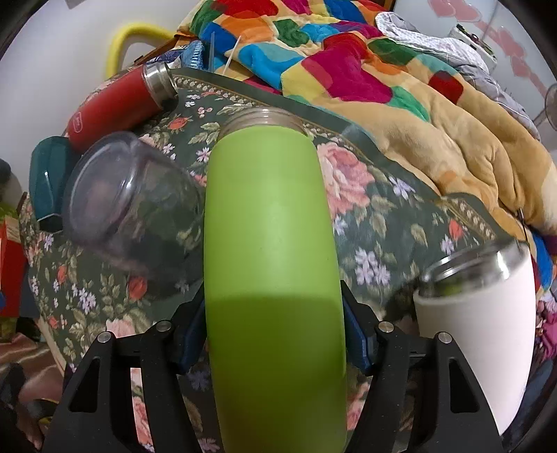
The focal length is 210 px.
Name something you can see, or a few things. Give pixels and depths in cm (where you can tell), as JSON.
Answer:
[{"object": "lime green cup", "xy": [272, 244], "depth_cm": 7.8}, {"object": "white tumbler", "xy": [480, 313]}]

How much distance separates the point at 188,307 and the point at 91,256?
141mm

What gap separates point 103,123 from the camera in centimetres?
14.2

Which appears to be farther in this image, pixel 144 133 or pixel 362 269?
pixel 144 133

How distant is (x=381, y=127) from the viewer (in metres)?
0.252

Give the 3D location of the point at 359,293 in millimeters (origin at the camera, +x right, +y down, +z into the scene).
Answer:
(56, 40, 125)

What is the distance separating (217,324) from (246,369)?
2.1 cm

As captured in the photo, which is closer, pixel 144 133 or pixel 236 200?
pixel 236 200

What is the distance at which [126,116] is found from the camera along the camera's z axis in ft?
0.497

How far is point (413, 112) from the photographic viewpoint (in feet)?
0.915

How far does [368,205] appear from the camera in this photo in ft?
0.456

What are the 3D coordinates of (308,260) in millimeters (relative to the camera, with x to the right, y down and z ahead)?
(13, 11, 78)

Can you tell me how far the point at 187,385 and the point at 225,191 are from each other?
0.436ft

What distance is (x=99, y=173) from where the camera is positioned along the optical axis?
0.067 metres

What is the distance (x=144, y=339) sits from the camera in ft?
0.212

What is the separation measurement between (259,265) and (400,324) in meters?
0.113

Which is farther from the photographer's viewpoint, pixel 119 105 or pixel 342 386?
pixel 119 105

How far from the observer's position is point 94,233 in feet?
0.202
